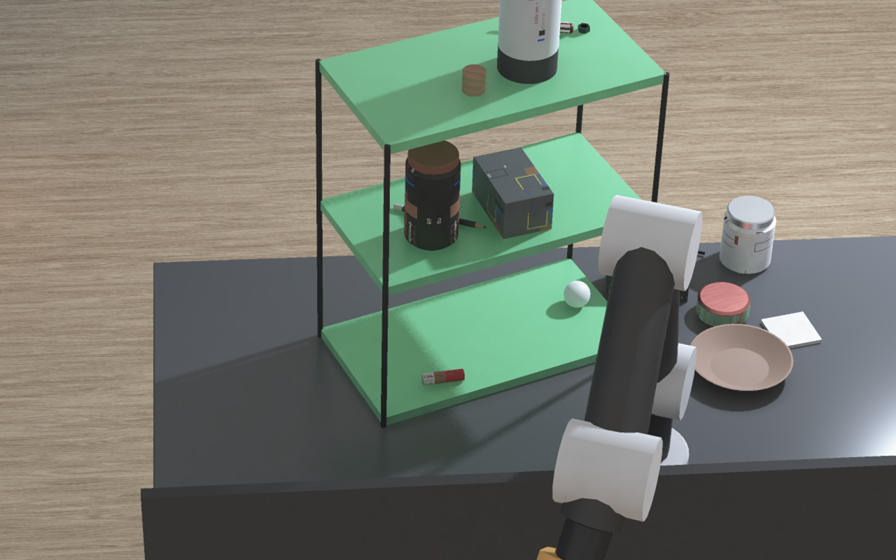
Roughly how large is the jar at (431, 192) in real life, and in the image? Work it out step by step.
Actual size ≈ 16.1 cm
Edge pixels: (430, 250), (433, 143)
Size in the image = √((433 - 430)² + (250 - 143)²) = 107 px
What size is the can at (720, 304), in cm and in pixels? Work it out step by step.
Actual size ≈ 8.5 cm
Edge pixels: (696, 304), (750, 304)
Size in the image = 750 - 696 = 54 px
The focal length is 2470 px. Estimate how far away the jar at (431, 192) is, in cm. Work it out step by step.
Depth = focal length × actual size / size in the image = 2470 × 16.1 / 107 = 371.7 cm
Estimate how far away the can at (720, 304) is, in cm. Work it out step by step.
Depth = focal length × actual size / size in the image = 2470 × 8.5 / 54 = 388.8 cm
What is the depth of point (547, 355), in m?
3.870
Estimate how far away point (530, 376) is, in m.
3.837
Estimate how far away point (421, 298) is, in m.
4.001
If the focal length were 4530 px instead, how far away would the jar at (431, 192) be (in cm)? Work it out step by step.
Depth = focal length × actual size / size in the image = 4530 × 16.1 / 107 = 681.6 cm
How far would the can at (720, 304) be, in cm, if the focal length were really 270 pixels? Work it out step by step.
Depth = focal length × actual size / size in the image = 270 × 8.5 / 54 = 42.5 cm
